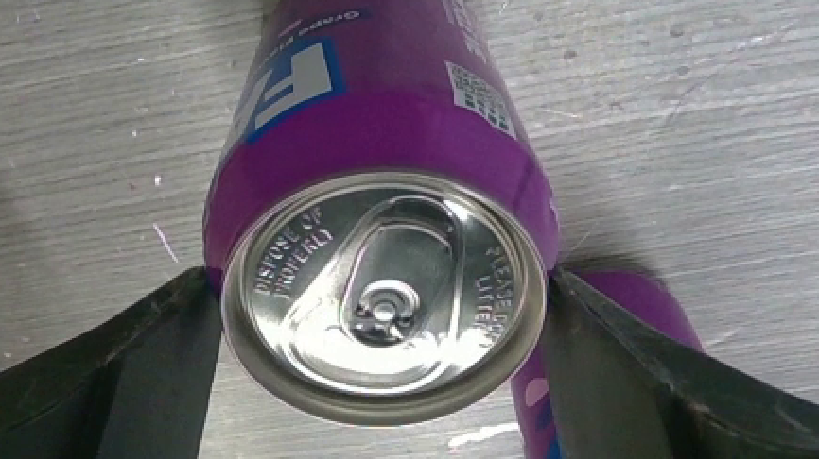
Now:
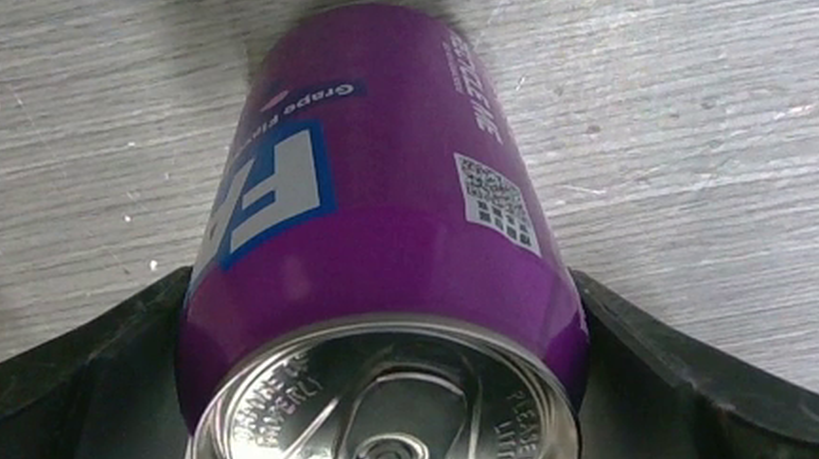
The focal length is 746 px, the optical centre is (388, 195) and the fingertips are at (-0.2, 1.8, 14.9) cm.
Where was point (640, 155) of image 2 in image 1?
[613, 80]
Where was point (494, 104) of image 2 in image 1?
[481, 35]
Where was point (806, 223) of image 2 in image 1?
[767, 151]
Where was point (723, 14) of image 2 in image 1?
out of view
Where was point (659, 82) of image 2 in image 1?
[630, 9]
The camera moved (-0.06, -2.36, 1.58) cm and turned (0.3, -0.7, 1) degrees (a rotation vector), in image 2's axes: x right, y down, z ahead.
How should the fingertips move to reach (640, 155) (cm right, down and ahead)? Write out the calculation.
Same point in image 1: (613, 80)
Lens distortion: small
With the camera's turn undone = (613, 80) rotated by (-0.3, 0.7, -1) degrees = (621, 80)
Shift in y = 80 − 155 = -75 px
Pixels from centre = 80 − 195 = -115 px
Depth = (focal length × move down − pixels from centre × move ahead) ÷ shift = (746 × (-2.36) − (-115) × 1.58) ÷ (-75) = (-1760.56 − (-181.7)) ÷ (-75) = -1578.86 ÷ (-75) = 21.1 cm
Right of the camera = (x − centre x) × depth ÷ focal length = (640 − 388) × 21.1 ÷ 746 = 7.1 cm
Down from the camera = (y − centre y) × depth ÷ focal length = (155 − 195) × 21.1 ÷ 746 = -1.1 cm
From the fingertips = (right, down, depth) − fingertips = (7.1, -1.1, 21.1) − (-0.2, 1.8, 14.9) = (7.3, -2.9, 6.2) cm
Would the fingertips close on that exact spot? no
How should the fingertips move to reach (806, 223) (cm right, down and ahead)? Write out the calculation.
Same point in image 1: (767, 151)
Lens distortion: small
With the camera's turn undone = (767, 151) rotated by (-0.3, 0.7, -1) degrees = (778, 148)
Shift in y = 148 − 223 = -75 px
Pixels from centre = 148 − 195 = -47 px
Depth = (focal length × move down − pixels from centre × move ahead) ÷ shift = (746 × (-2.36) − (-47) × 1.58) ÷ (-75) = (-1760.56 − (-74.26)) ÷ (-75) = -1686.3 ÷ (-75) = 22.5 cm
Right of the camera = (x − centre x) × depth ÷ focal length = (806 − 388) × 22.5 ÷ 746 = 12.6 cm
Down from the camera = (y − centre y) × depth ÷ focal length = (223 − 195) × 22.5 ÷ 746 = 0.8 cm
From the fingertips = (right, down, depth) − fingertips = (12.6, 0.8, 22.5) − (-0.2, 1.8, 14.9) = (12.8, -1.0, 7.6) cm
Would the fingertips close on that exact spot? no
